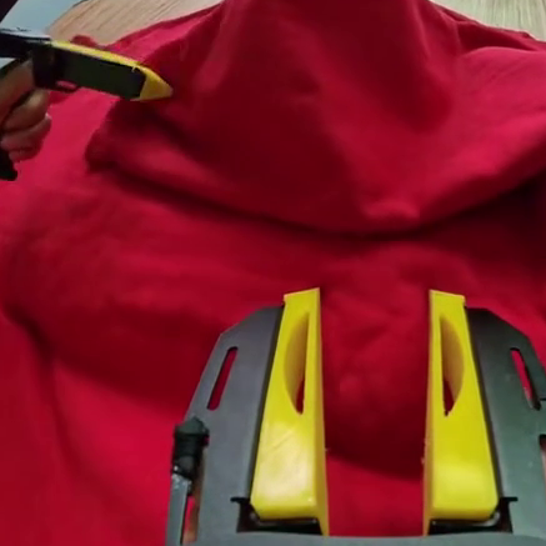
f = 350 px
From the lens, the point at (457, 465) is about 5.6 cm away.
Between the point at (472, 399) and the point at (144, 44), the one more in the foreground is the point at (472, 399).
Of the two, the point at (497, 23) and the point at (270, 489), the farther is the point at (497, 23).
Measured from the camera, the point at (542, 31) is 27.3 cm away.
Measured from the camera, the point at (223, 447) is 7.2 cm away.
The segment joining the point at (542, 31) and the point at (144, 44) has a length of 50.7 cm.
